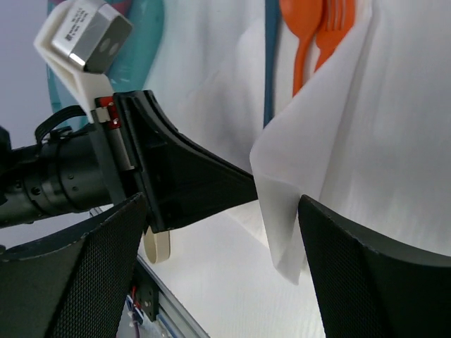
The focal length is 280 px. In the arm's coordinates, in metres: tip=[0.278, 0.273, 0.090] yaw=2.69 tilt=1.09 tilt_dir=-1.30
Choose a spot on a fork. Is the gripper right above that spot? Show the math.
Fork: pixel (337, 21)
Going straight down, the gripper lands at: (308, 184)
Offset right in the image: about 0.020 m
Offset up in the image: about 0.103 m
Image right, in the arm's axes = (cos(yaw), sin(yaw)) = (cos(2.69), sin(2.69)) = (-0.900, 0.436)
Image up, in the arm's axes = (-sin(yaw), cos(yaw)) = (-0.436, -0.900)
Move = offset right * image right + offset up * image up = 0.020 * (-0.900, 0.436) + 0.103 * (-0.436, -0.900) = (-0.063, -0.084) m
Target = tip + move = (0.278, 0.273) + (-0.063, -0.084) = (0.215, 0.189) m
Distance to move = sqrt((-0.063)^2 + (-0.084)^2) = 0.105 m
Lined up (within 0.02 m)? 0.105 >= 0.02, so no
